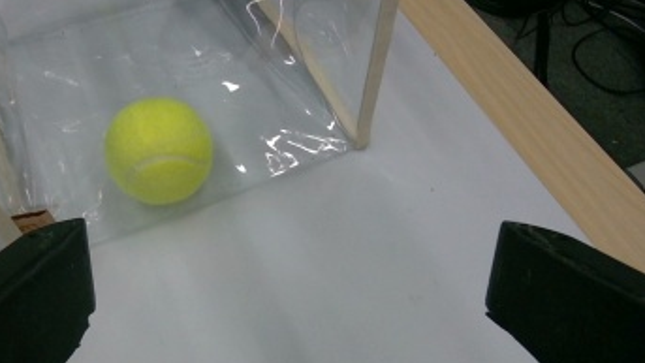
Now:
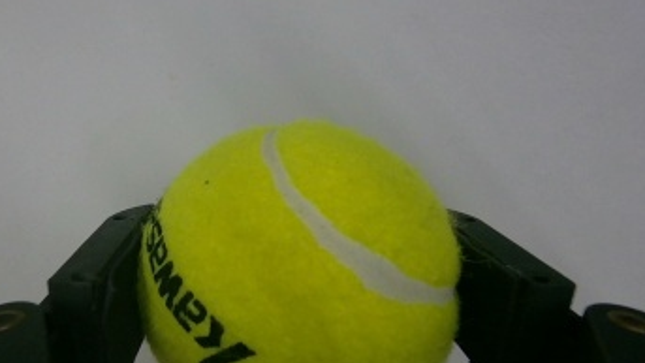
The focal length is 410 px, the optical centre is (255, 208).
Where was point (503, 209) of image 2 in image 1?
out of view
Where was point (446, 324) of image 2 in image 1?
on the gripper
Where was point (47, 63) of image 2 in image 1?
out of view
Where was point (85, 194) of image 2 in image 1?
out of view
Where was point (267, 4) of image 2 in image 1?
[373, 352]
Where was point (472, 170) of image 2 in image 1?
out of view
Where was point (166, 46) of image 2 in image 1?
out of view
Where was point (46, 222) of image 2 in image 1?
out of view
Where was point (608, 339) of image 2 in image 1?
on the gripper
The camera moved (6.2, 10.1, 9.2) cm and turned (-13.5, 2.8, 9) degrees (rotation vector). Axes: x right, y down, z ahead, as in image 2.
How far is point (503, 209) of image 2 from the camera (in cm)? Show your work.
Match in image 1: out of view, so can't triangulate
Depth ≈ 15.7 cm
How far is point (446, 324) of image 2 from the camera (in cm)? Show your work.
Match in image 1: it moves with the camera, so can't triangulate
Depth ≈ 7.0 cm
